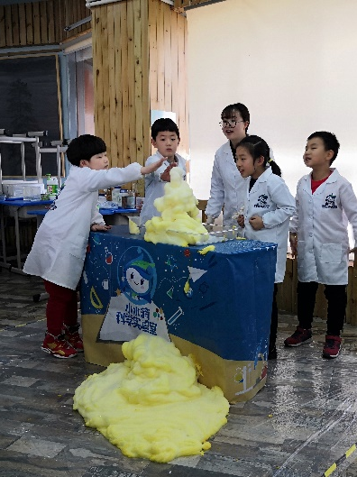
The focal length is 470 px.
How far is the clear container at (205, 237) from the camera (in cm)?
225.2
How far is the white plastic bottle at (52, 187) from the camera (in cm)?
533.2
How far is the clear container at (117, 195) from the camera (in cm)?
483.2
